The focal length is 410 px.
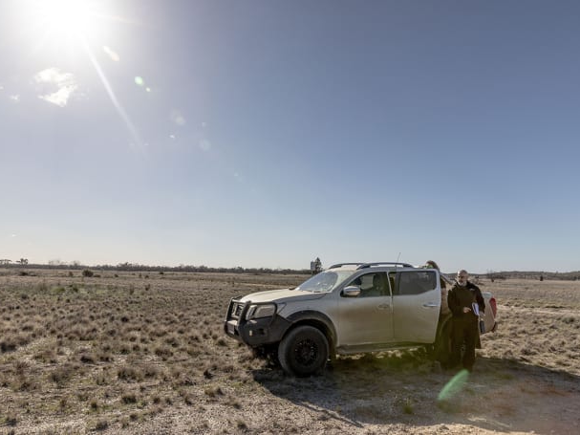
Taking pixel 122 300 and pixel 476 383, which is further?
pixel 122 300

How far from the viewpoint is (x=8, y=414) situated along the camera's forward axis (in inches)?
228

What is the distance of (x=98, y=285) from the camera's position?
39.6 m

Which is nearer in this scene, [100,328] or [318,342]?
[318,342]

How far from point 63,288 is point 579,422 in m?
34.3

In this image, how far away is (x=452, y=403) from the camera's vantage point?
257 inches

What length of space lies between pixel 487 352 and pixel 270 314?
659 cm

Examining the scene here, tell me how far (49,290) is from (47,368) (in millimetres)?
25956

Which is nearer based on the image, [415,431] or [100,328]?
[415,431]

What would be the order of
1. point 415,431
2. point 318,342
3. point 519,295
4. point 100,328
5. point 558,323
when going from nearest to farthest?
point 415,431 < point 318,342 < point 100,328 < point 558,323 < point 519,295

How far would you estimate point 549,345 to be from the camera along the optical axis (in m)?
11.8

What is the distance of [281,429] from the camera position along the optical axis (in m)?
5.36

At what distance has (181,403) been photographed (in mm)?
6361

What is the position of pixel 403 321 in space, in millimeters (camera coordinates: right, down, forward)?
(2332, 2144, 8433)

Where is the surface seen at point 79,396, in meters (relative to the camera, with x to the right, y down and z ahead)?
(-3.44, 2.93, 6.65)

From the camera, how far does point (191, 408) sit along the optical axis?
6137 mm

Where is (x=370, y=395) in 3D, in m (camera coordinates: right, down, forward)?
(1.35, 3.00, 6.92)

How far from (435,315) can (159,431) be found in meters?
5.91

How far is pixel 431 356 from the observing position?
9.08m

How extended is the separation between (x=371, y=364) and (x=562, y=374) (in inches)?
158

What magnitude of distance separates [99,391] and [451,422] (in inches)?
222

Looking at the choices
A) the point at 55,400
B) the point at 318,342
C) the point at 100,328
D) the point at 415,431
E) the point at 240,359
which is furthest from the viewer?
the point at 100,328

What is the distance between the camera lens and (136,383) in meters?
7.45
